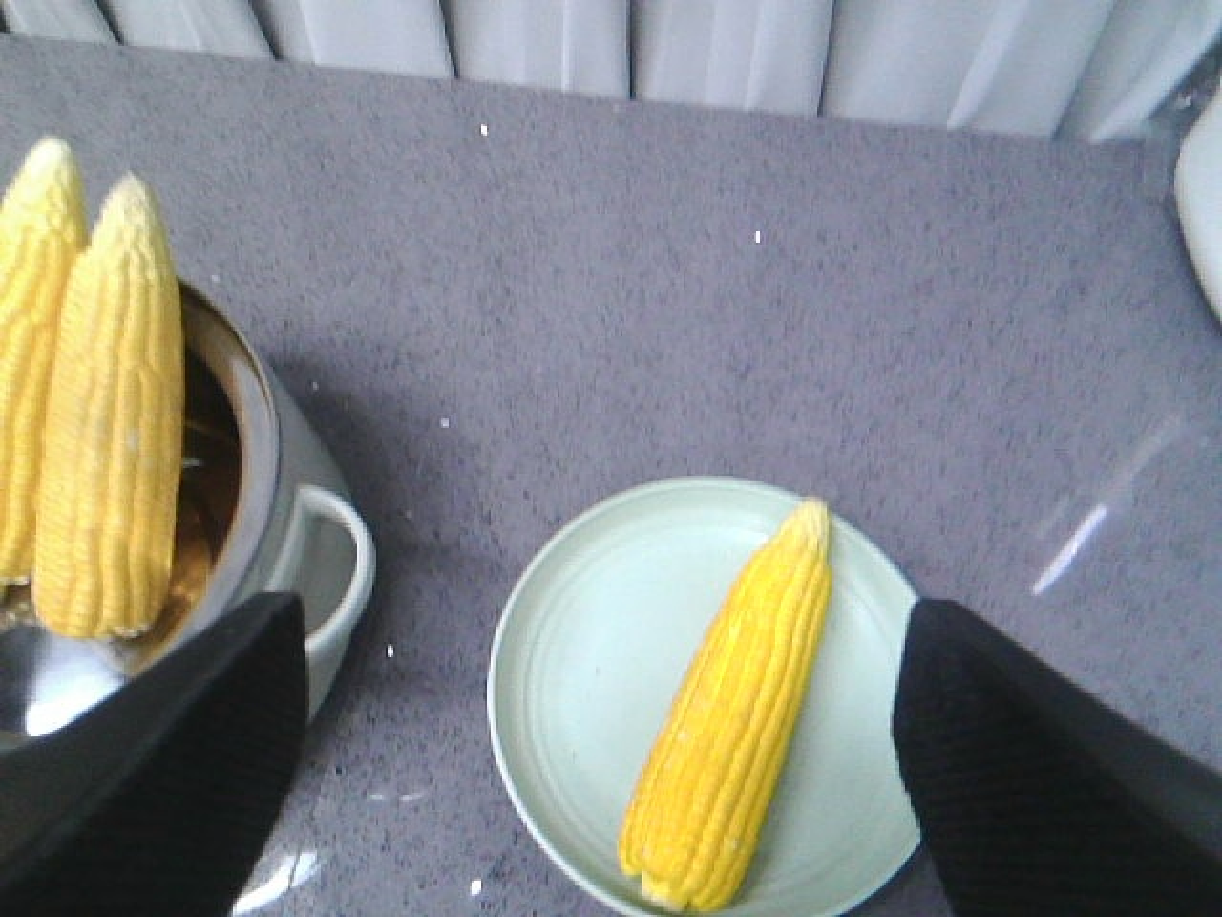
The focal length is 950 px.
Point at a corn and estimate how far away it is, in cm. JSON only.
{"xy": [697, 810], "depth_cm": 35.8}
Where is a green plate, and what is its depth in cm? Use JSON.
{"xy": [608, 612], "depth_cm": 44.0}
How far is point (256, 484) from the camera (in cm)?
34.1
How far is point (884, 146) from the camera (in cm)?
62.2
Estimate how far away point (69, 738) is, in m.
0.08
